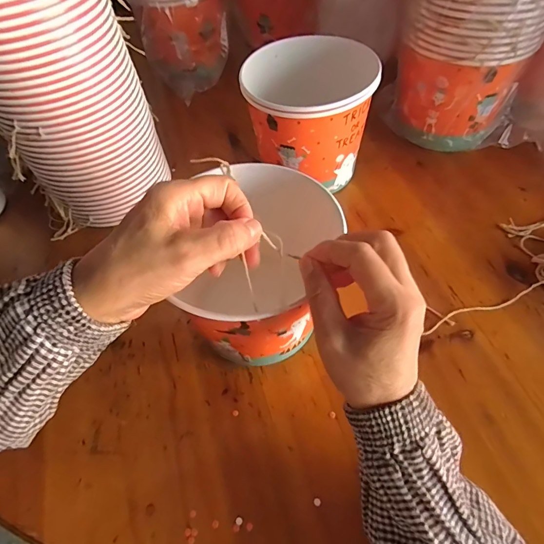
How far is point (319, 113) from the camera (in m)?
0.413
